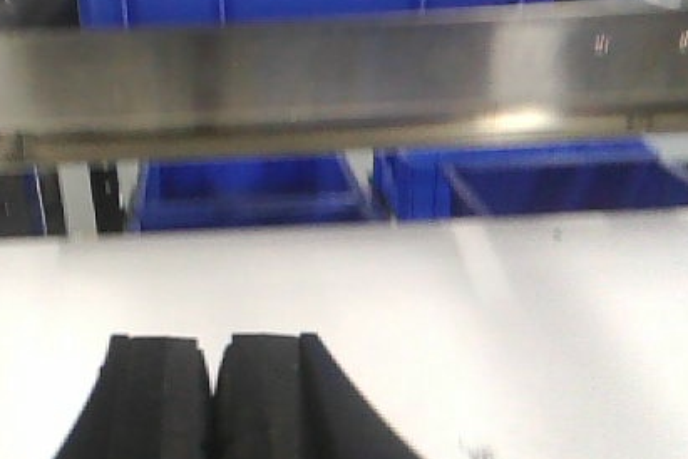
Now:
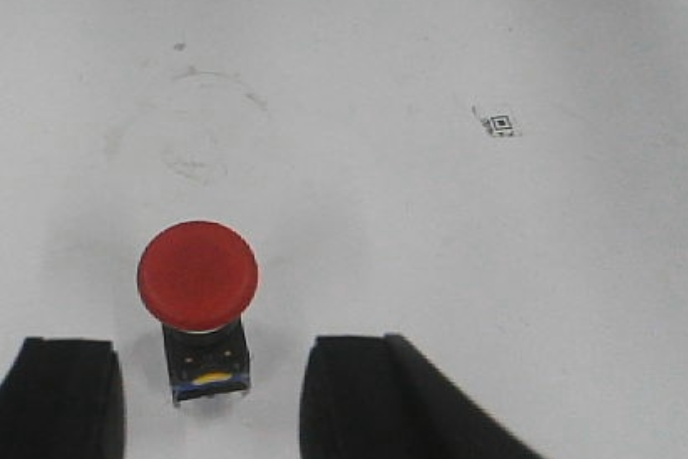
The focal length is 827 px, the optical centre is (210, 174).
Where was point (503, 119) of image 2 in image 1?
[487, 456]
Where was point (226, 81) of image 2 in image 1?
hidden
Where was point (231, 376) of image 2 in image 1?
out of view
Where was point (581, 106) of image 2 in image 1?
[553, 445]
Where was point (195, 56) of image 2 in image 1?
hidden
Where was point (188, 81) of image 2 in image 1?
hidden
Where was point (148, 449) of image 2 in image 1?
out of view
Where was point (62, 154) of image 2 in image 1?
out of view
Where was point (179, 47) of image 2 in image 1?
hidden
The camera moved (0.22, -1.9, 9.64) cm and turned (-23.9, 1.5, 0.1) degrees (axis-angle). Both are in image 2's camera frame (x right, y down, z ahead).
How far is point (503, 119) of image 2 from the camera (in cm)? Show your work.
In image 1: (487, 456)
Lens distortion: small
Without the rotation = (487, 456) rotated by (23.9, -1.5, -0.1) degrees = (450, 99)
Shift in x = 450 − 503 = -53 px
Pixels from centre = 450 − 210 = 240 px
Depth = (focal length × move right − pixels from centre × move ahead) / shift = (827 × 0.22 − 240 × 9.64) / (-53) = (181.94 − 2313.6) / (-53) = -2131.66 / (-53) = 40.2 cm
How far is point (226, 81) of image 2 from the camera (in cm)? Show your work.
In image 1: hidden, so can't triangulate
Depth by eye ≈ 40.7 cm
